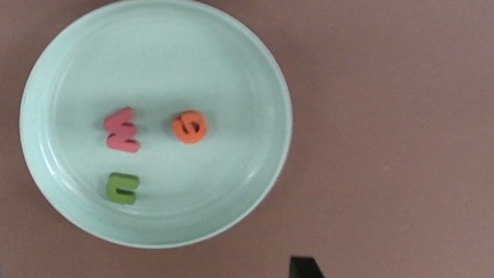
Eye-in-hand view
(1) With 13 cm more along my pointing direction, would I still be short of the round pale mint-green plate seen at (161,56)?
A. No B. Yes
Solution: B
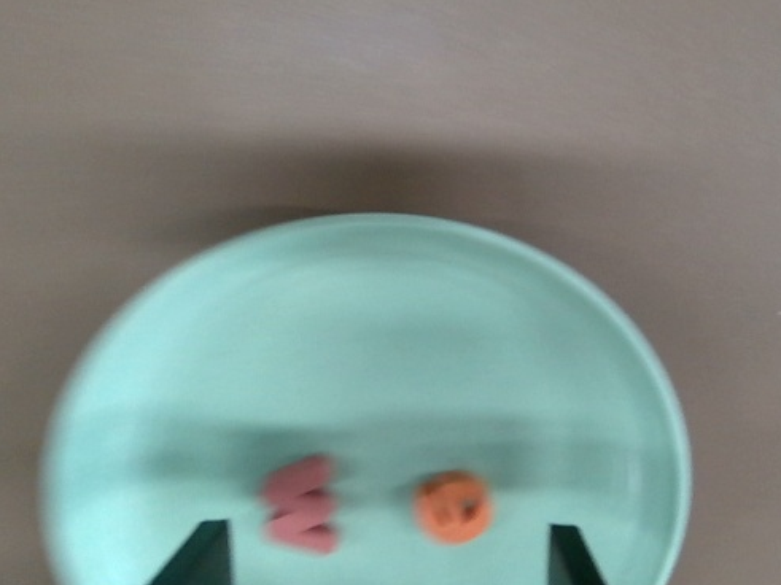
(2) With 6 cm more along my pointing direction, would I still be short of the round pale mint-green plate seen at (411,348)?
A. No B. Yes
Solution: A
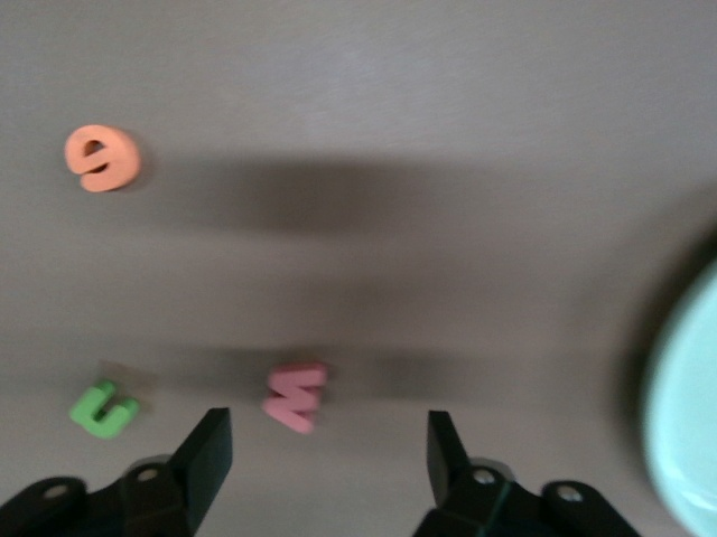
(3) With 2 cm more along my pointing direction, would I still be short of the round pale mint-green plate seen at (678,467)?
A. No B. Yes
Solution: B
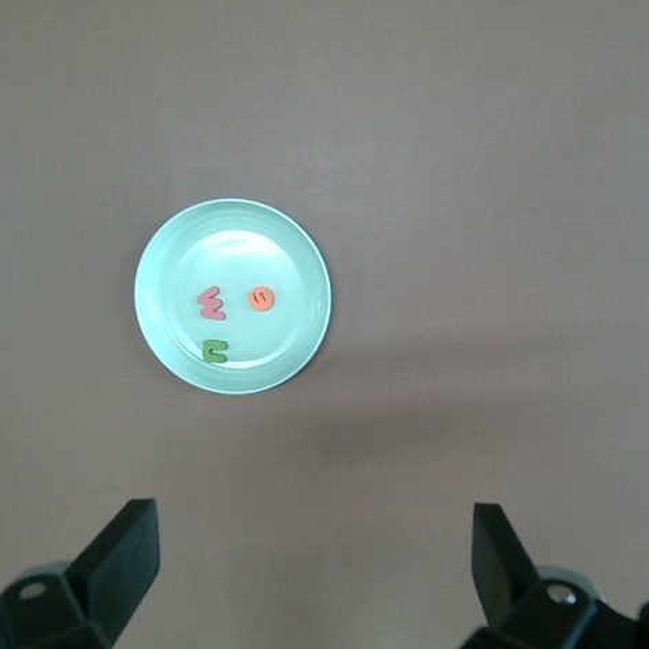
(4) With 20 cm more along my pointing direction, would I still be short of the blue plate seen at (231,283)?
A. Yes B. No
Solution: A
